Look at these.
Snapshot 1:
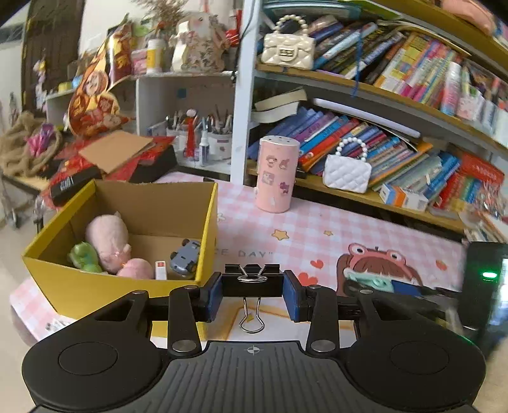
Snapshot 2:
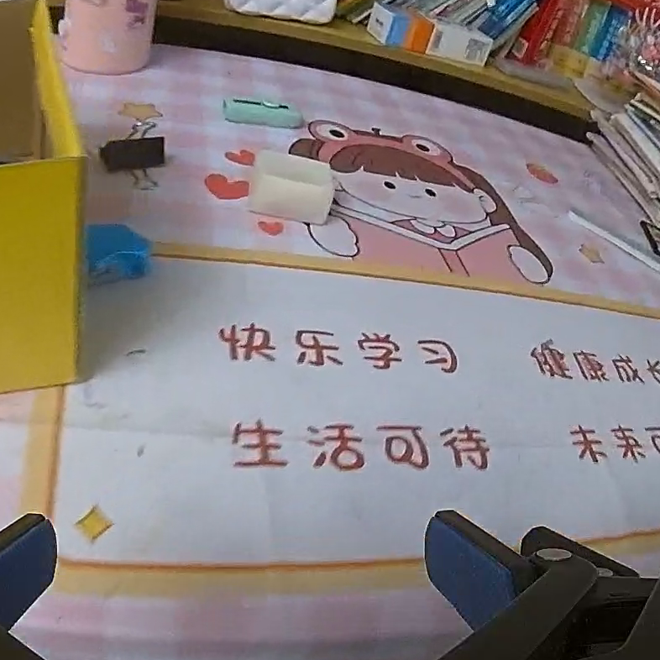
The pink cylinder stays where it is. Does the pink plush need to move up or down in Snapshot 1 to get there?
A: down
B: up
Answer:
B
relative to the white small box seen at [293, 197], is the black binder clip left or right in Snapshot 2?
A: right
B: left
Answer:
B
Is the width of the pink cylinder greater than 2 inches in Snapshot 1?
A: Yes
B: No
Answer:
A
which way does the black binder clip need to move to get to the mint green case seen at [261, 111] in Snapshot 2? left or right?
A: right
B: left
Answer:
A
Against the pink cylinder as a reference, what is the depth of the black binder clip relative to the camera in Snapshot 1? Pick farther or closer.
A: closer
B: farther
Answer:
A
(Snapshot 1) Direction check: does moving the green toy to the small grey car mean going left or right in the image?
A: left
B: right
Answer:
B
